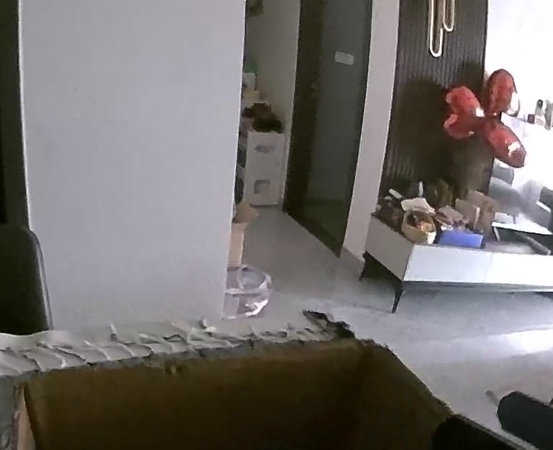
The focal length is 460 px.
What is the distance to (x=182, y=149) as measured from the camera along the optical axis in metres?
1.29

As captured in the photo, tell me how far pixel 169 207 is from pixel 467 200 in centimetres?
191.5

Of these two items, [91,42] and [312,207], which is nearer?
[91,42]

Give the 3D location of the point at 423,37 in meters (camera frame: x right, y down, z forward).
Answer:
(0.862, -1.056, 2.315)

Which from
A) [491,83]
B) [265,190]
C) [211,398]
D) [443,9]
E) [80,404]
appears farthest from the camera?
[265,190]

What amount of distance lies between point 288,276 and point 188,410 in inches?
90.30

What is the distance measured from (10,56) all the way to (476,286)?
8.266ft

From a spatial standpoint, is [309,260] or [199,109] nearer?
[199,109]

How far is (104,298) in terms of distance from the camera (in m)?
1.33

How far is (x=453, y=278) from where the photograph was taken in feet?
7.91

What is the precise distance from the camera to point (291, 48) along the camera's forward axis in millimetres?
3463

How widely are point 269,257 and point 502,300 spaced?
1630 mm

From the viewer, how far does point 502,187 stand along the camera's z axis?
2.80 meters

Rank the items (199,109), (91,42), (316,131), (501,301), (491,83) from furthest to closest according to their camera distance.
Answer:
(316,131), (501,301), (491,83), (199,109), (91,42)

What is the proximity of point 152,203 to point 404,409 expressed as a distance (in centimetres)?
113.3

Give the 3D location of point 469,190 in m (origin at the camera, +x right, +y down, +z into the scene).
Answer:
(1.156, -0.259, 2.571)

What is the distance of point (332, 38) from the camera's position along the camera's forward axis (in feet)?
10.21

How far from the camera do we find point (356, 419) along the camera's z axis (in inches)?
12.34

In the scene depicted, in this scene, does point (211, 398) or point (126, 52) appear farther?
point (126, 52)

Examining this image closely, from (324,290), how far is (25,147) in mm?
1733

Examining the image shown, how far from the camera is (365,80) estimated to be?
267.0 centimetres

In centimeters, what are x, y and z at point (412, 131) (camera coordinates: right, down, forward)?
(78.6, -55.0, 250.0)

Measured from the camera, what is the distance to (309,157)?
3504 mm
